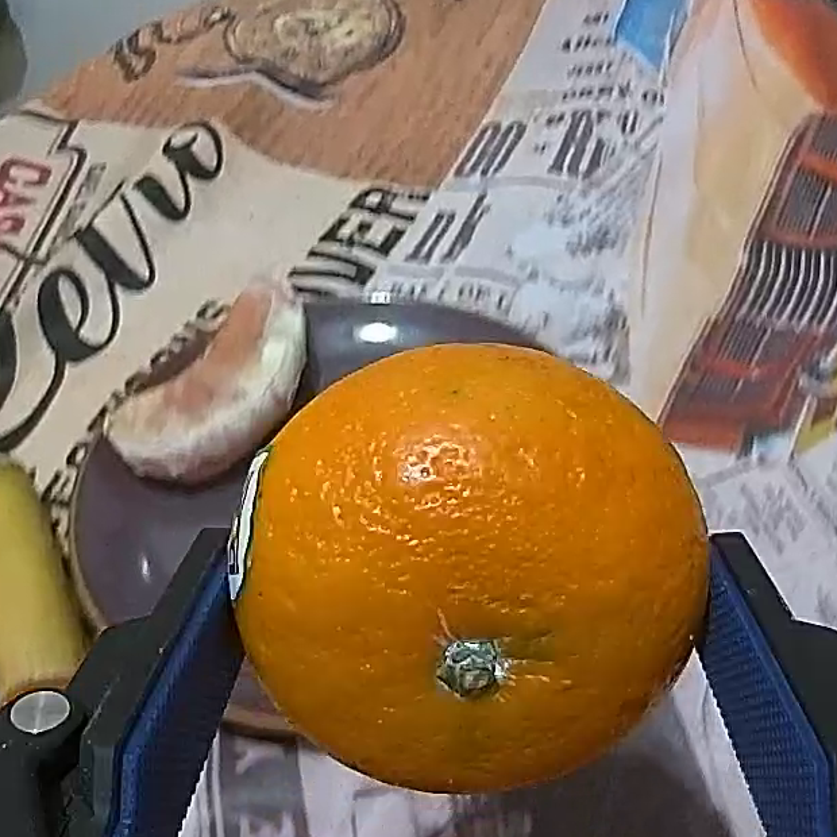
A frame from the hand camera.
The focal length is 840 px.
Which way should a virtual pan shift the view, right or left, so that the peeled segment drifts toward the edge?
Right.

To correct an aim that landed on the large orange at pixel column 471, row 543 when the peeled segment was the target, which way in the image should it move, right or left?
Left.

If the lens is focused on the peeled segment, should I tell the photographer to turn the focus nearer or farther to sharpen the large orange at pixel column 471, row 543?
Nearer.

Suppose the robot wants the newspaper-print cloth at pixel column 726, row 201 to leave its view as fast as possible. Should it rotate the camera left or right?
Left.

